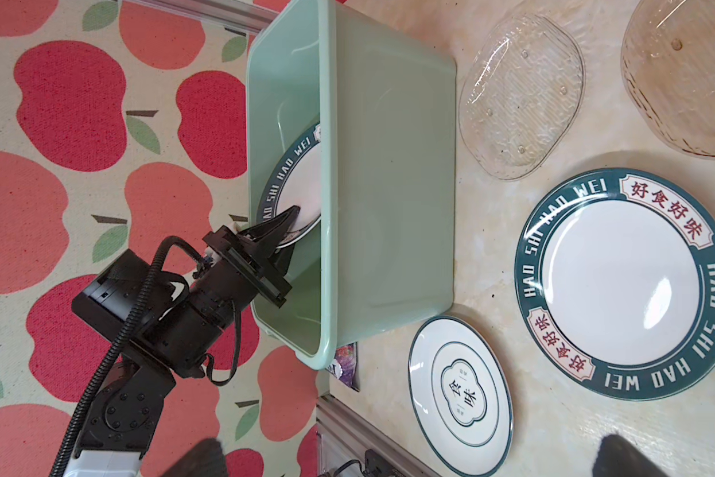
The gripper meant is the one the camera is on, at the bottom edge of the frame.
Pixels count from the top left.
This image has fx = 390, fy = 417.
The gripper needs to line up with the mint-green bin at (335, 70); what side-to-side move does that take?
6.3 centimeters left.

